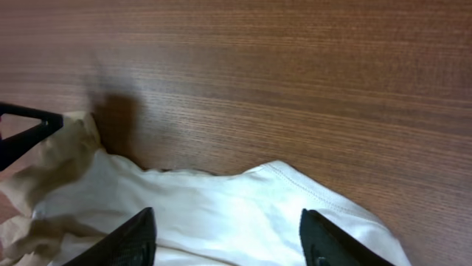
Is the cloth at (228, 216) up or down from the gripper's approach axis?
down

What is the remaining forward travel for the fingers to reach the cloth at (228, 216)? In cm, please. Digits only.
8.8

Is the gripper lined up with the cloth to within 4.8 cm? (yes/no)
No

